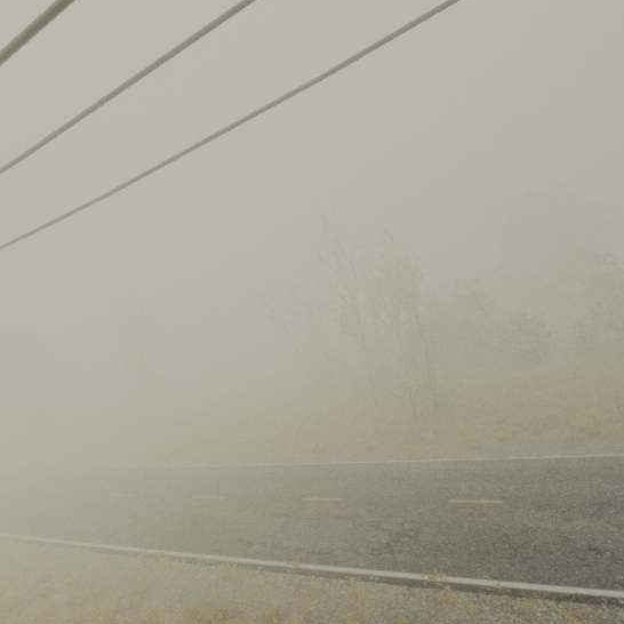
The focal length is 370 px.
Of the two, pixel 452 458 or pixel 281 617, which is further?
pixel 452 458

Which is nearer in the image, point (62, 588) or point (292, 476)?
point (62, 588)

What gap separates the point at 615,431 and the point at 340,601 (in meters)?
14.4

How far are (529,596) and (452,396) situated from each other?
12856mm

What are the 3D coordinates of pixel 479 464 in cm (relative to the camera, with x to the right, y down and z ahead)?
(713, 659, 1606)

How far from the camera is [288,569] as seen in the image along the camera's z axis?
11.6m

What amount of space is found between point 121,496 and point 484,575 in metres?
17.7

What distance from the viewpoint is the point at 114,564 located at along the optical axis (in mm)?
13718

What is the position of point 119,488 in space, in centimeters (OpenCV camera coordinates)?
(-1109, 1016, 2026)

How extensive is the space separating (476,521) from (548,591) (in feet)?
9.58

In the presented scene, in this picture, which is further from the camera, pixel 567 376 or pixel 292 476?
pixel 567 376

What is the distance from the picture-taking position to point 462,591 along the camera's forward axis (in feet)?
32.4

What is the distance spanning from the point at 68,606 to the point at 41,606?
2.57 ft

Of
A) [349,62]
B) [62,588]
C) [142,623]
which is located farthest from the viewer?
[62,588]

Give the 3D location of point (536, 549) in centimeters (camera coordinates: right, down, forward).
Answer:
(635, 677, 1070)

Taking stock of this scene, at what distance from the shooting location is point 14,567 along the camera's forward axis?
1468 centimetres

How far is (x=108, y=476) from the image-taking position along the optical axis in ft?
74.6

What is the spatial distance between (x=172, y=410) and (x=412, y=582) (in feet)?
112

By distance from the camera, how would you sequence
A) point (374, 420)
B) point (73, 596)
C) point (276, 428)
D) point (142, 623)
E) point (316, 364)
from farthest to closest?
1. point (316, 364)
2. point (276, 428)
3. point (374, 420)
4. point (73, 596)
5. point (142, 623)
